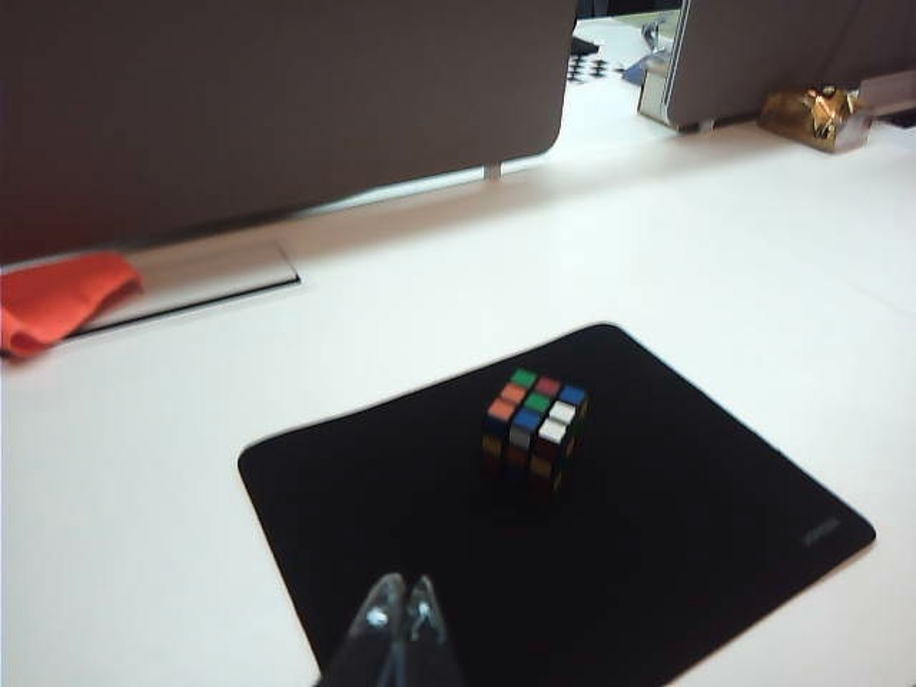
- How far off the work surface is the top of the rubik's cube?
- 6.1 centimeters.
